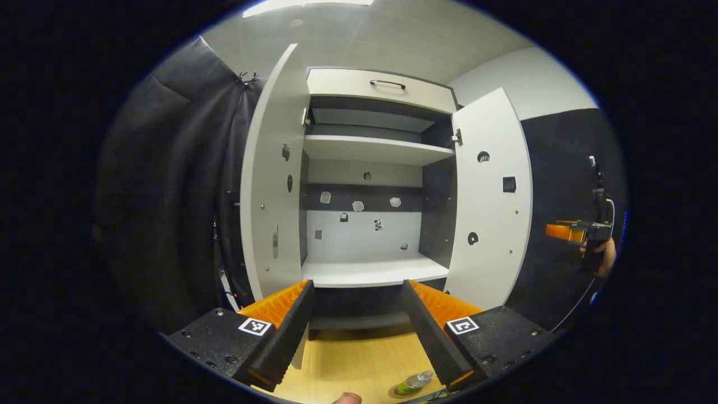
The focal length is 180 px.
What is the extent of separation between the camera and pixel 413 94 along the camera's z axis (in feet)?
1.50

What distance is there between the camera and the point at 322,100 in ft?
1.52

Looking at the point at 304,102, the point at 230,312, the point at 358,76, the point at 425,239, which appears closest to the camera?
the point at 230,312

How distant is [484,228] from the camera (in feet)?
1.15

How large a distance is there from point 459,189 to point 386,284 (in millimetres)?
382

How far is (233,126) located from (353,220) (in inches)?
30.49

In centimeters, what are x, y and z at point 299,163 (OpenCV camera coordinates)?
(-14.0, -11.6, 41.2)

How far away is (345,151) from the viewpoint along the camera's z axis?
57.0 centimetres

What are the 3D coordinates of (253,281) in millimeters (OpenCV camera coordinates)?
(-129, 108, 176)

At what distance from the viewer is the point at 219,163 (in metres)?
0.60

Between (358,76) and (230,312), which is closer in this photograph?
(230,312)

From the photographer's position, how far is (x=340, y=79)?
0.43 meters

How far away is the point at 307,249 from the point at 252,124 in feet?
2.00

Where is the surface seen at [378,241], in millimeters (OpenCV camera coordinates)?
(87, 173, 727)

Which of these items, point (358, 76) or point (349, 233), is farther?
point (349, 233)

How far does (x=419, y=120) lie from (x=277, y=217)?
0.62 m

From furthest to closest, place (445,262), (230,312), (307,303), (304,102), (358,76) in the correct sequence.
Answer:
(445,262) > (358,76) > (304,102) > (307,303) > (230,312)

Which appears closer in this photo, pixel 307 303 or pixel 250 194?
pixel 307 303

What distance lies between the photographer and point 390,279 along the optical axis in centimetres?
47.9

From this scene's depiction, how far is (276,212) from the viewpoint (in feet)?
0.87

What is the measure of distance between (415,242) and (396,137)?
53.2 centimetres

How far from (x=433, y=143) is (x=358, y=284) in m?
0.63

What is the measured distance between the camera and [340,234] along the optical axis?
703mm
